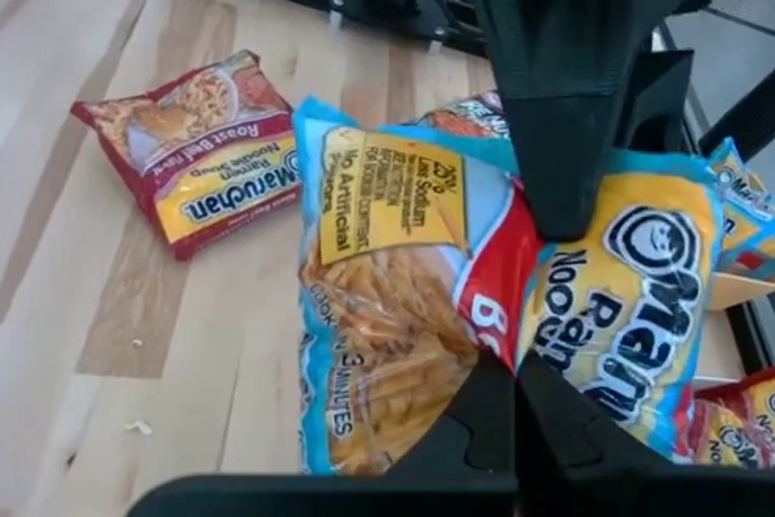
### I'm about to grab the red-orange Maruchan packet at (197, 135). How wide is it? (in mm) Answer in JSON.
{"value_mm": 126}

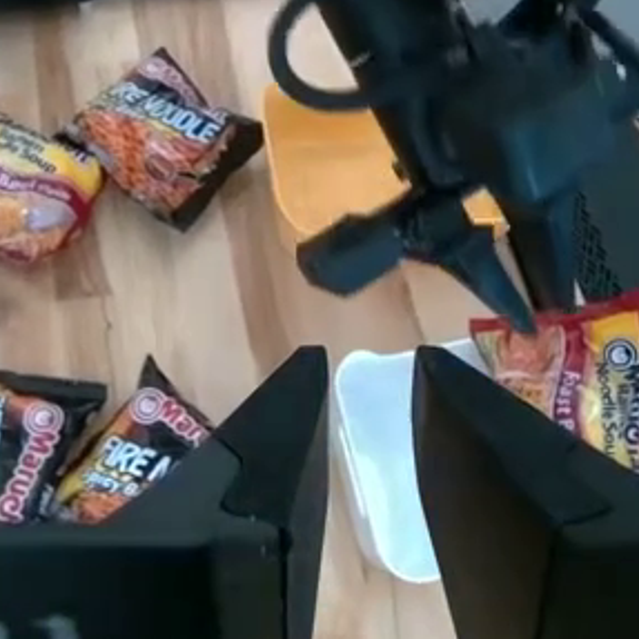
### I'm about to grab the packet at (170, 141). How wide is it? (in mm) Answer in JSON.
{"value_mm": 116}

